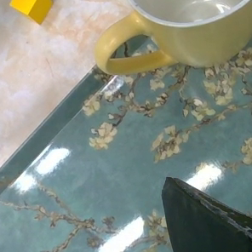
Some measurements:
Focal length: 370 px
The real-world distance between the surface at (246, 109) and the teal floral tray at (85, 184) is approximately 13.7 centimetres.
A straight line from the surface at (153, 111) to the surface at (212, 27) would be 10.9 centimetres long.
In this image, the depth of the teal floral tray at (85, 184) is roughly 31.0 centimetres.
The vector from the surface at (12, 181) to the surface at (172, 38) has a length of 19.7 centimetres.
Relative to the camera, the surface at (12, 181) sits at a depth of 32.8 centimetres.
